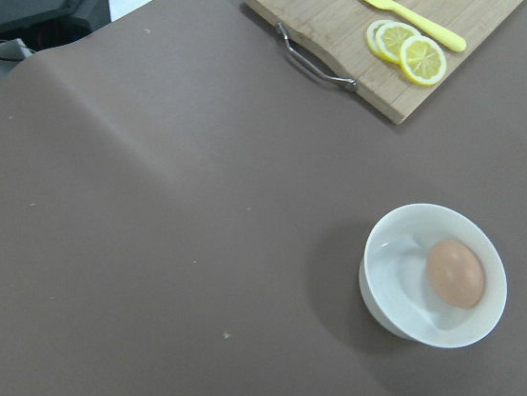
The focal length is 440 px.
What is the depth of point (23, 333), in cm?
35.3
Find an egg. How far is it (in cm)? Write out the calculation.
Position in the image: (456, 271)
Opposite edges: (436, 293), (475, 255)
Span in pixels = sqrt((475 - 436)^2 + (293 - 255)^2) = 54 px
Physical span: about 4.6 cm
Depth = focal length * physical span / span in pixels = 440 * 4.6 / 54 = 37.5 cm
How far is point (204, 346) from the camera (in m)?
0.362
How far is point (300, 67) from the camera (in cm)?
49.0
